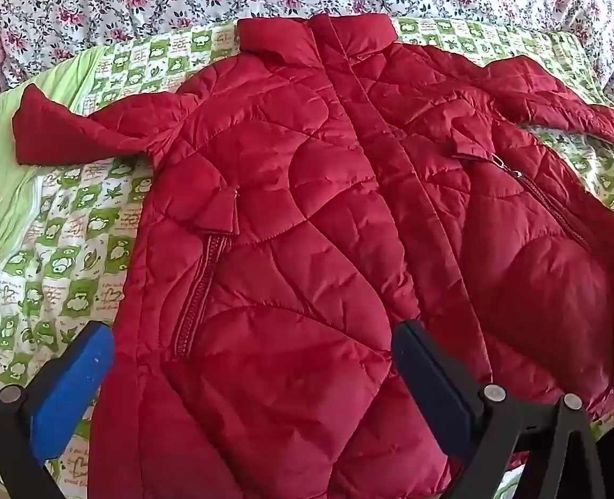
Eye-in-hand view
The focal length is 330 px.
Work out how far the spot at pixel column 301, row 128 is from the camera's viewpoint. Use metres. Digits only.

0.346

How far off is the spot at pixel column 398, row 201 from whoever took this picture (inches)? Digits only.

11.6

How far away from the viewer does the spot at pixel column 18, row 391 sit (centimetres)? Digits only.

5.5

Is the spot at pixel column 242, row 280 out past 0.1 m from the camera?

yes

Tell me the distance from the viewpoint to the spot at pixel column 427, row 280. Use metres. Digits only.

0.250

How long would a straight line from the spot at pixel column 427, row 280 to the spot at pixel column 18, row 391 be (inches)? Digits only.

10.2

